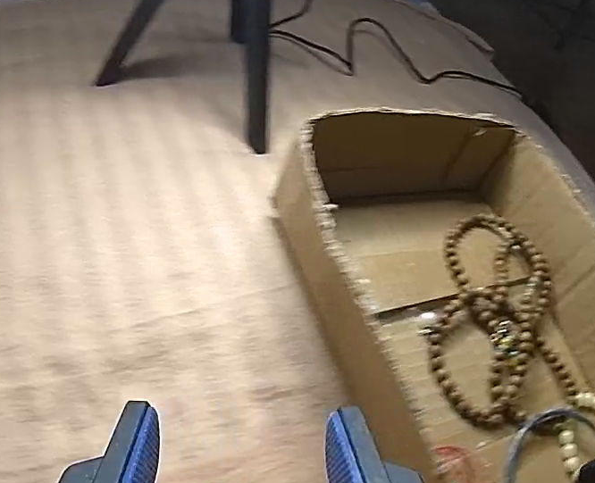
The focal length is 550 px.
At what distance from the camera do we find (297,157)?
257mm

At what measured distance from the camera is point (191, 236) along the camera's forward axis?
287 mm

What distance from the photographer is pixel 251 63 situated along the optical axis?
0.328 metres

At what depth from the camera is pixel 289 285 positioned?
28.3 centimetres

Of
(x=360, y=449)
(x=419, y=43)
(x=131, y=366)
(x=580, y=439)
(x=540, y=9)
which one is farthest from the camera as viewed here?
(x=540, y=9)

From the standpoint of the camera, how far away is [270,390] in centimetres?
24.2

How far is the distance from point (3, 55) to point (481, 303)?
0.362 metres

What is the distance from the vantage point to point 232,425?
22.6 cm

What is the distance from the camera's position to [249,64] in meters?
0.327

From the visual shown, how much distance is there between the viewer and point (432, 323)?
28.0 cm

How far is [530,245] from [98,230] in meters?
0.258

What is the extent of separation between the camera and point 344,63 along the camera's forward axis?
1.450 feet

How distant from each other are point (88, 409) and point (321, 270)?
0.119 meters

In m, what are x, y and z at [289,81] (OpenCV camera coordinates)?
(-0.004, -0.122, 0.406)

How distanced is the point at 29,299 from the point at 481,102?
41.5 centimetres

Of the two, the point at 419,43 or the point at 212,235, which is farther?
the point at 419,43

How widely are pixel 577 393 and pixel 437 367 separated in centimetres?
9.0

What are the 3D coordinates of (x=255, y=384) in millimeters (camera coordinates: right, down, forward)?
(-18, 64, 242)

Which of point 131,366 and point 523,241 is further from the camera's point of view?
point 523,241

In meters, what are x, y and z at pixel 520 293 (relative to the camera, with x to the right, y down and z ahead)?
(0.139, 0.030, 0.320)

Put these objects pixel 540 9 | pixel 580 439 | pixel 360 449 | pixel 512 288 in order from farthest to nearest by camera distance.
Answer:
pixel 540 9 > pixel 512 288 > pixel 580 439 > pixel 360 449

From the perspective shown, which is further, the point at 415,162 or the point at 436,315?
the point at 415,162

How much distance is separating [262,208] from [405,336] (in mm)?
108
